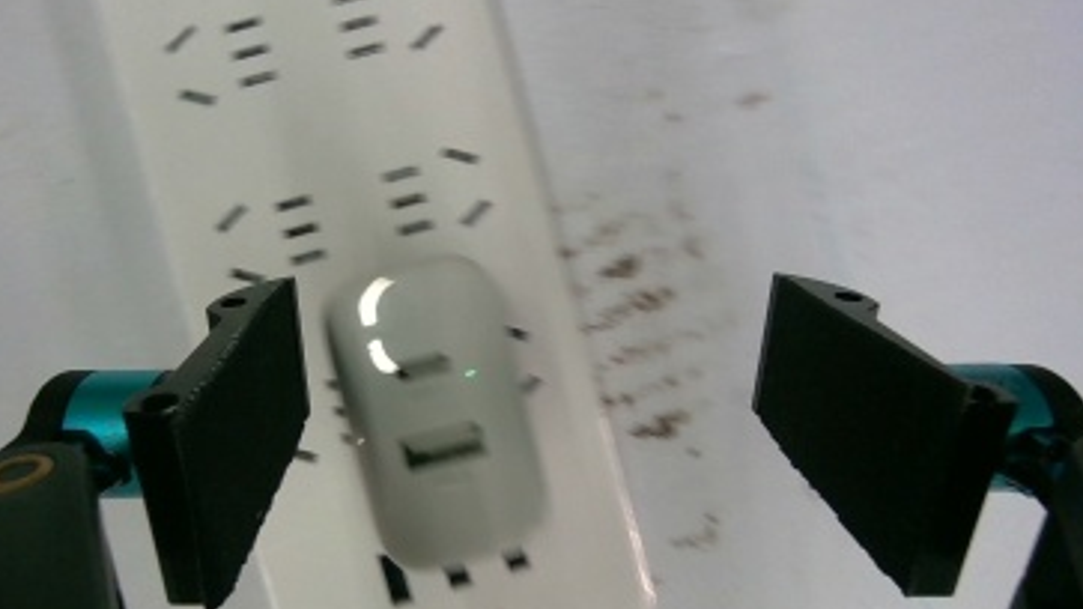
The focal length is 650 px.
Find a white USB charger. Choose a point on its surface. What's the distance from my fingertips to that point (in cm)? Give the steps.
Where the fingertips would meet: pixel (518, 356), depth: about 11.2 cm
White USB charger: pixel (446, 410), depth: about 14.8 cm
Forward = object depth - fingertip depth = 14.8 - 11.2 = 3.6 cm
Right of the fingertips: about -1.4 cm
Down from the fingertips: about 1.4 cm
Distance = sqrt(forward^2 + right^2 + down^2) = sqrt(3.6^2 + (-1.4)^2 + 1.4^2) = 4.1 cm
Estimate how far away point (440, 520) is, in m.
0.148
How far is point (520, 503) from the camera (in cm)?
14.9
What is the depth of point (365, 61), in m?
0.147
